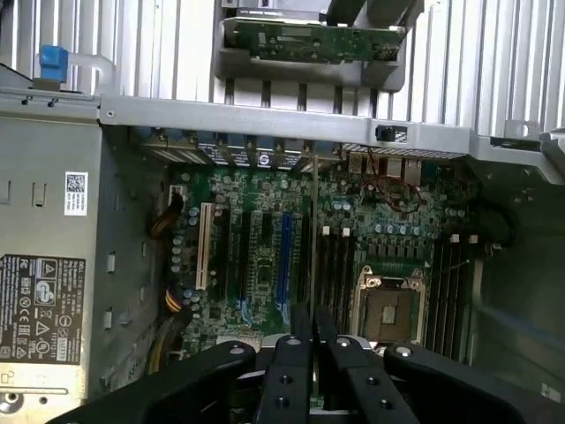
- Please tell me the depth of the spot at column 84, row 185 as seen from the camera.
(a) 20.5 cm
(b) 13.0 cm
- (a) 20.5 cm
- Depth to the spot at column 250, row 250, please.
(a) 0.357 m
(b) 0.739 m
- (a) 0.357 m
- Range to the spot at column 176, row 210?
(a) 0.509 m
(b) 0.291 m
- (b) 0.291 m
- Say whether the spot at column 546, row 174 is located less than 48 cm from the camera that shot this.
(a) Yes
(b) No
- (a) Yes
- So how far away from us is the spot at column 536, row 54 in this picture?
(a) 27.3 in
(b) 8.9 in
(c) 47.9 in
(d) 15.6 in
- (d) 15.6 in
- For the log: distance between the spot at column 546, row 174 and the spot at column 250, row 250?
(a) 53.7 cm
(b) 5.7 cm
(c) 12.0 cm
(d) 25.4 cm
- (d) 25.4 cm
